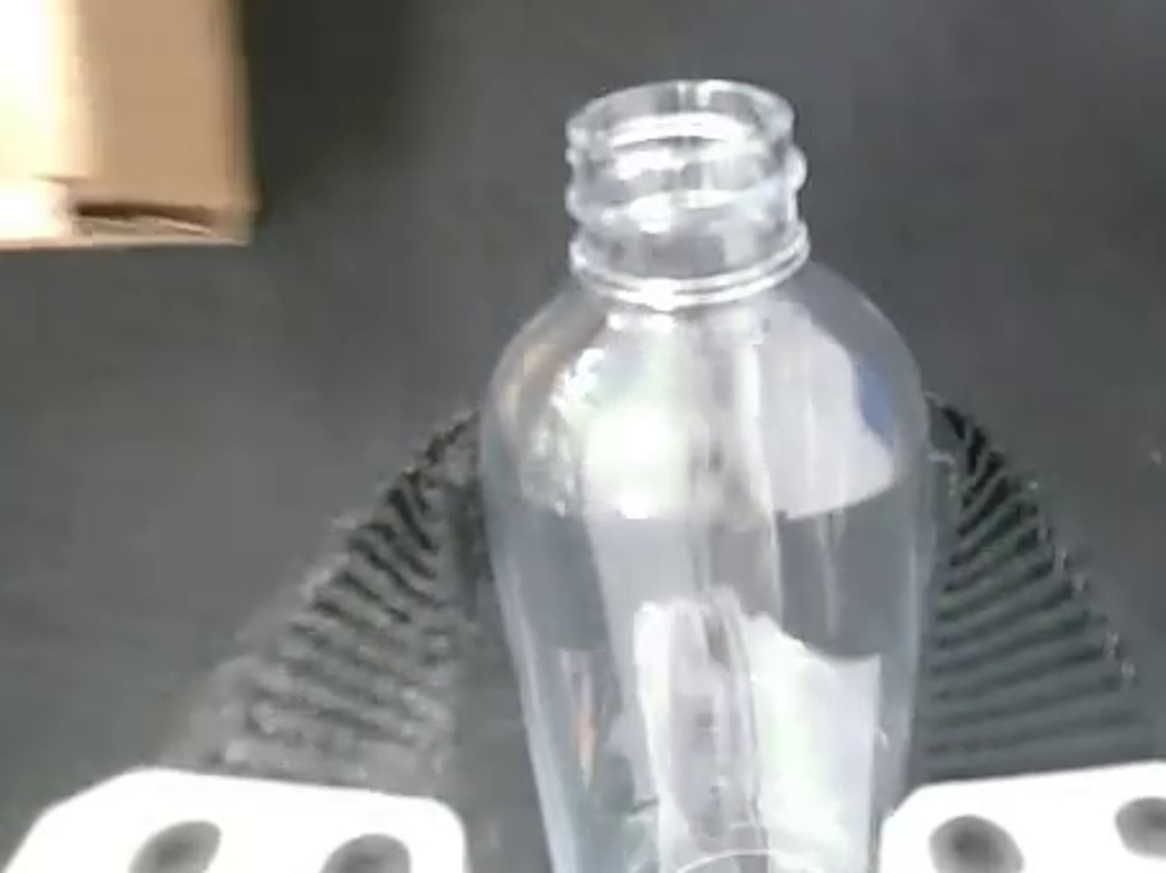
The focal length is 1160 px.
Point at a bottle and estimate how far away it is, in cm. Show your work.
Position in the image: (704, 445)
Opposite edges: (486, 499), (928, 499)
Size in pixels = 928 − 486 = 442 px
Physical size ≈ 4.2 cm
Distance = focal length × physical size ÷ size in pixels = 1160 × 4.2 ÷ 442 = 11.0 cm
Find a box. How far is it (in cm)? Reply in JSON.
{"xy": [93, 57], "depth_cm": 13.8}
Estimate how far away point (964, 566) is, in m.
0.104
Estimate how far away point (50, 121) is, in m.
0.132
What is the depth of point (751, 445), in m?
0.103
